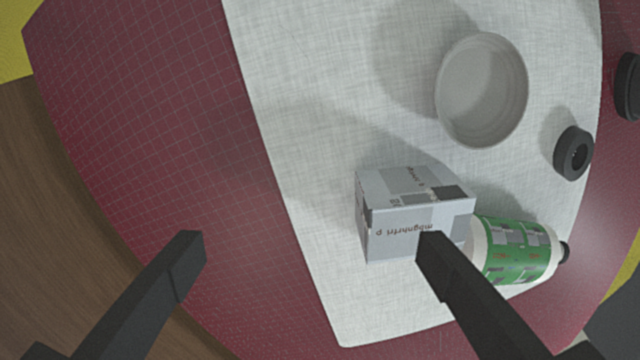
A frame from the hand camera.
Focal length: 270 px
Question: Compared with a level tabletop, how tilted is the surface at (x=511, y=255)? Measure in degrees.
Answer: Approximately 34°

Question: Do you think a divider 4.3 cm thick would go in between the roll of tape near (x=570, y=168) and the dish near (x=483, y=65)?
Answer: Yes

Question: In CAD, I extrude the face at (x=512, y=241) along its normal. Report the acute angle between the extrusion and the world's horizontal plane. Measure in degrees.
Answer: Approximately 35°

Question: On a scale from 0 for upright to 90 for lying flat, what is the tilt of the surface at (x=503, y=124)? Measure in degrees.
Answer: Approximately 35°

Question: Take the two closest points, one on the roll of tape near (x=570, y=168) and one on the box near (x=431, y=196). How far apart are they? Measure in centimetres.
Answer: Approximately 14.1 cm

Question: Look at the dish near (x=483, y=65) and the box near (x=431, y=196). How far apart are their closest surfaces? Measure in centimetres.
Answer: Approximately 2.2 cm

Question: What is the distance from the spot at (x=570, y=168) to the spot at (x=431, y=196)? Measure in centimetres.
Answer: Approximately 19.2 cm

